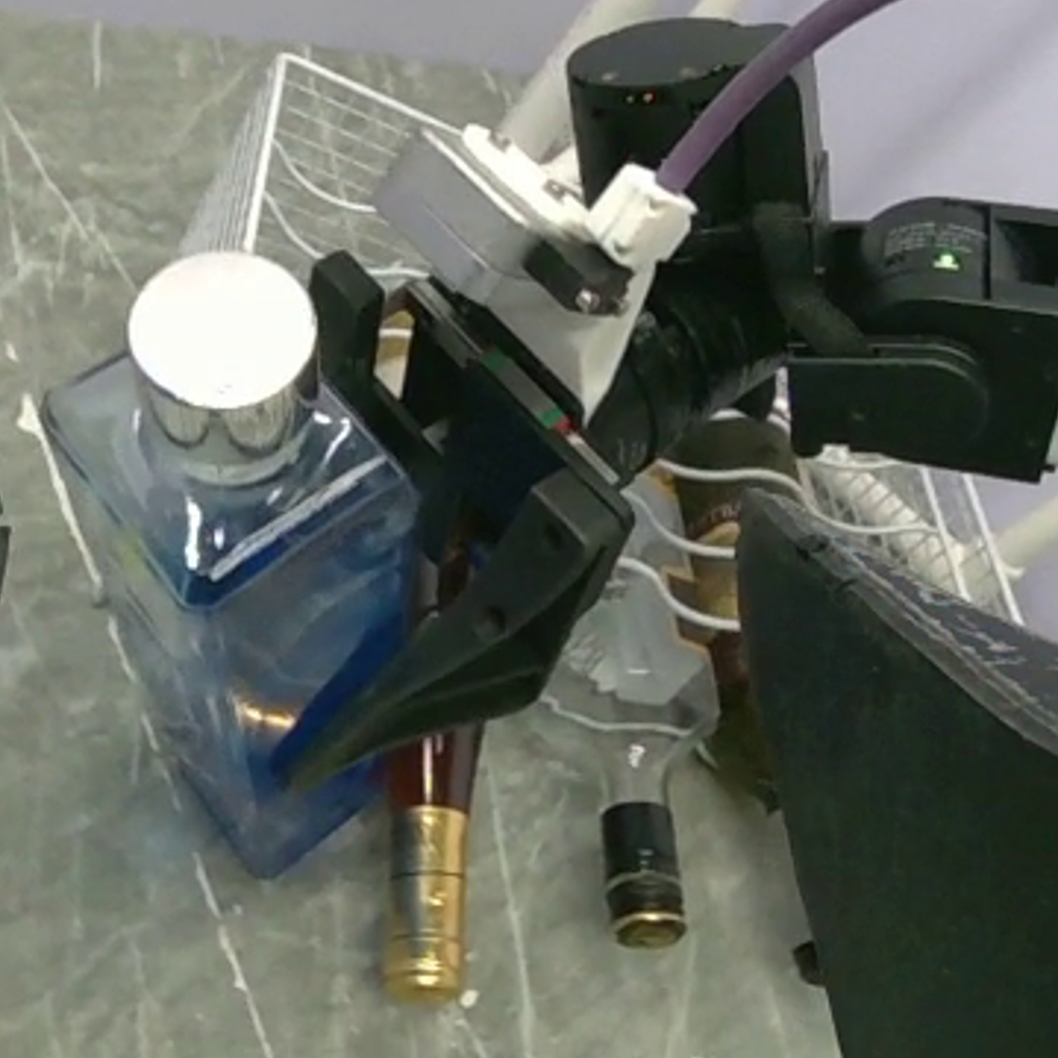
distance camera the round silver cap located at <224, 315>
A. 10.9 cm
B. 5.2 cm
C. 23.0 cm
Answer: C
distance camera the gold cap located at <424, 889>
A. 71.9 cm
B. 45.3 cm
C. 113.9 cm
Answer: B
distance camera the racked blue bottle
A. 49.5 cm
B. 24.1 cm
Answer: B
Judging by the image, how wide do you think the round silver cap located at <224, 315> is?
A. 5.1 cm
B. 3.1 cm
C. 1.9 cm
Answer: B
